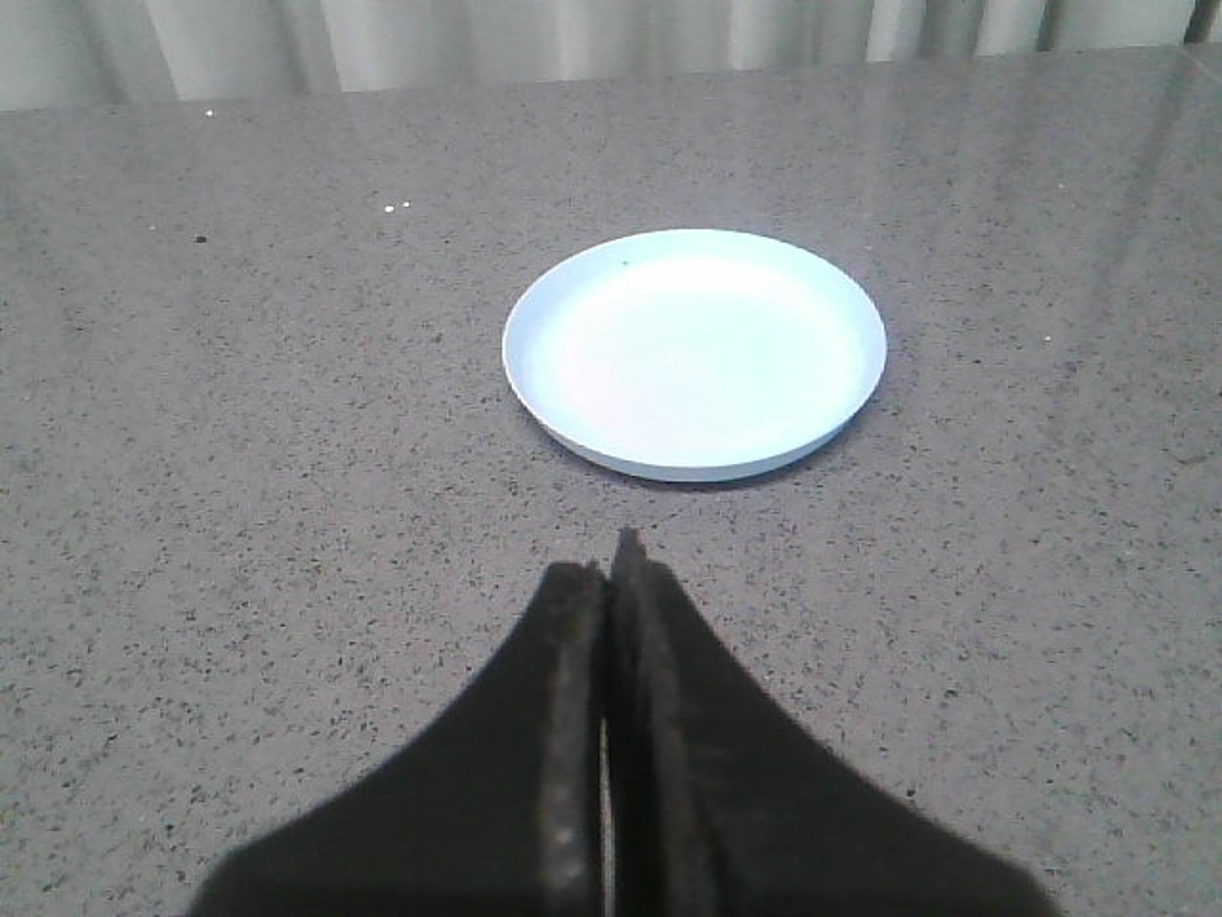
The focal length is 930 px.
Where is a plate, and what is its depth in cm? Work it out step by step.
Position in the image: (680, 354)
Edge pixels: (503, 355), (884, 355)
Size in pixels = 884 - 503 = 381 px
Actual size ≈ 18.0 cm
Distance from the camera = focal length · actual size / size in pixels = 930 · 18.0 / 381 = 43.9 cm
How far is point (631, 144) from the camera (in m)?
0.65
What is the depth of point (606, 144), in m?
0.65
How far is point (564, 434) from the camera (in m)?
0.41
